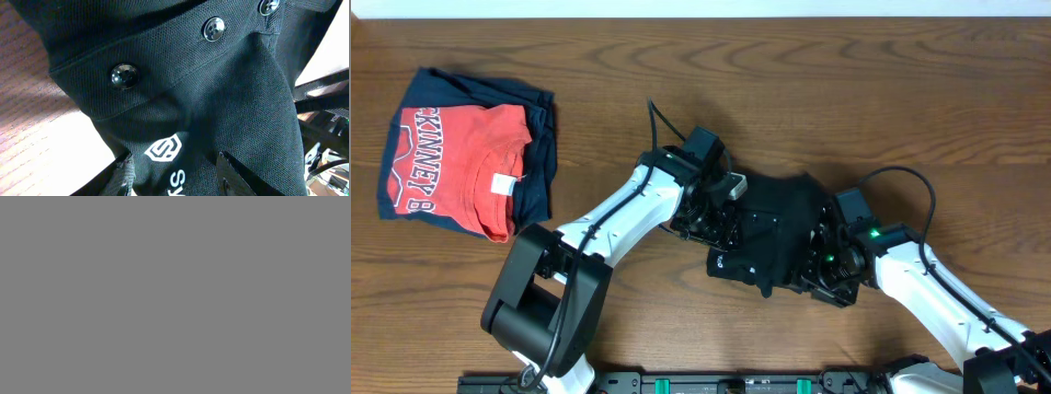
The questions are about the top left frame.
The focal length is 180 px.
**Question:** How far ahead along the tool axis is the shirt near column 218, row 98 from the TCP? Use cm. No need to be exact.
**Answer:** 2cm

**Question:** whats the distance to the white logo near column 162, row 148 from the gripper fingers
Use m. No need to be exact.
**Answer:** 0.01m

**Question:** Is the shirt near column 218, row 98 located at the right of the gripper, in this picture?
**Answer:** Yep

